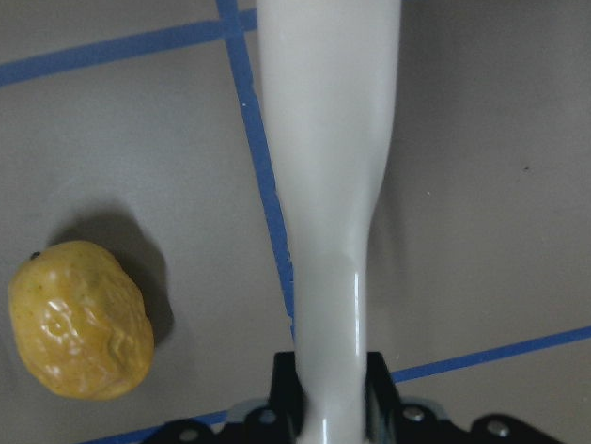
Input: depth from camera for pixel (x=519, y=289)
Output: It's about 287 millimetres away.
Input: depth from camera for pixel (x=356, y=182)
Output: It's about 123 millimetres away.
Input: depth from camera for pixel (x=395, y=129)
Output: It's about 242 millimetres away.
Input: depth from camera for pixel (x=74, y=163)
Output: It's about 231 millimetres away.
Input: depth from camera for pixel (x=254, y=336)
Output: It's about 280 millimetres away.
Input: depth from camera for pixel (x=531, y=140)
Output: It's about 252 millimetres away.
